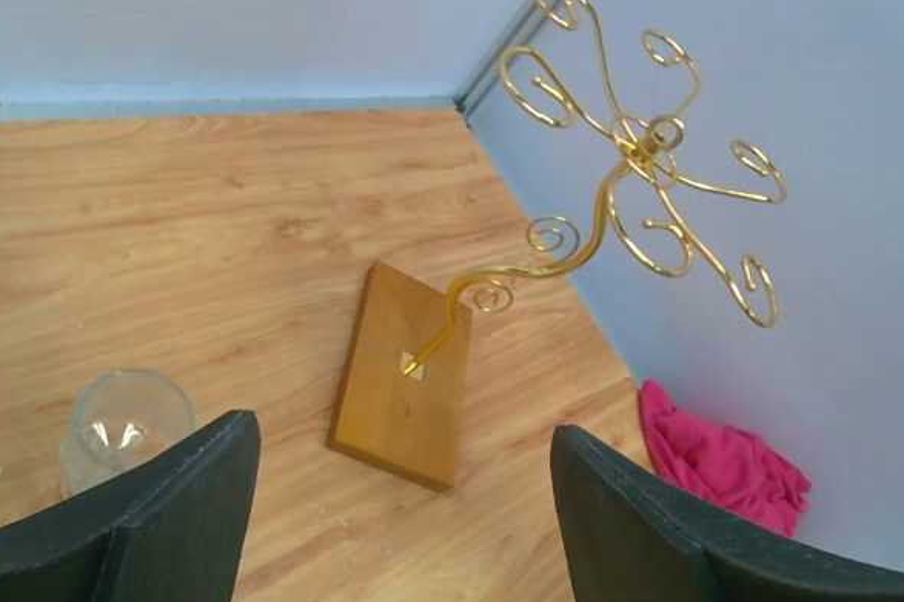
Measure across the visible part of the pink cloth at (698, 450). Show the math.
True size ≈ 22.1 cm
Edges: (641, 420), (805, 507)
Size in the image = √((805 − 641)² + (507 − 420)²) = 186 px
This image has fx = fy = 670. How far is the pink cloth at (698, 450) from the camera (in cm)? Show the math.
Depth = focal length × true size ÷ size in the image = 670 × 22.1 ÷ 186 = 79.6 cm
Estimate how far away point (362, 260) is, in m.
0.696
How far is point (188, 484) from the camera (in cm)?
10.3
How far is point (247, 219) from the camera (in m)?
0.644
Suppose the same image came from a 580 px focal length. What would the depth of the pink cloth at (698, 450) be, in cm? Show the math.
Depth = focal length × true size ÷ size in the image = 580 × 22.1 ÷ 186 = 68.9 cm
